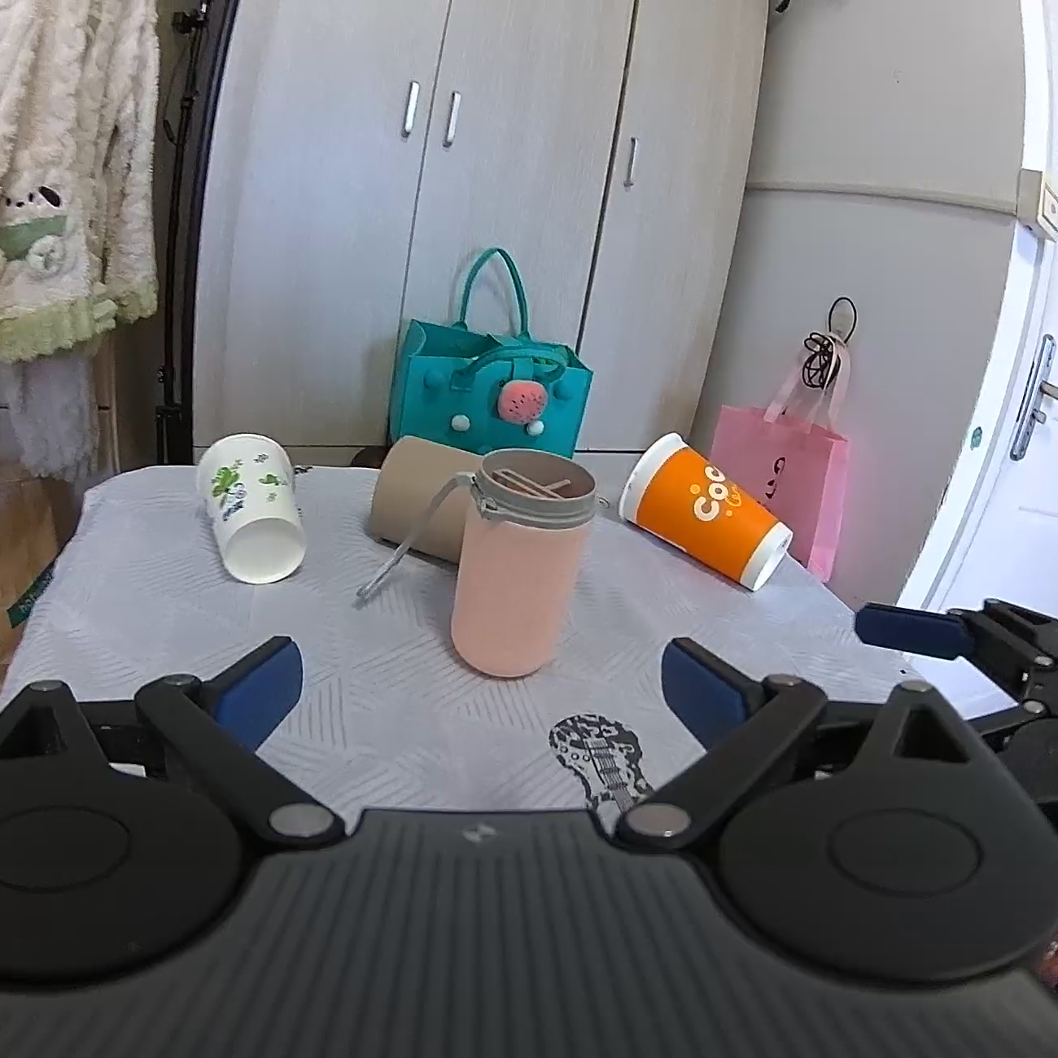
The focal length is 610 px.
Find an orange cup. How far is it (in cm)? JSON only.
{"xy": [709, 513], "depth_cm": 45.3}
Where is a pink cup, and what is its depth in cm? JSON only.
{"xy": [518, 570], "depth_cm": 28.2}
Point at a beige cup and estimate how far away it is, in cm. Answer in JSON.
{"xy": [420, 501], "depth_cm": 38.8}
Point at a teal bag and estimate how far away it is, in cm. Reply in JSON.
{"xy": [489, 391], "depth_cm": 87.6}
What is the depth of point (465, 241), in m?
0.956
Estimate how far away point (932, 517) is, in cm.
72.9
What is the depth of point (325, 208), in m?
0.856
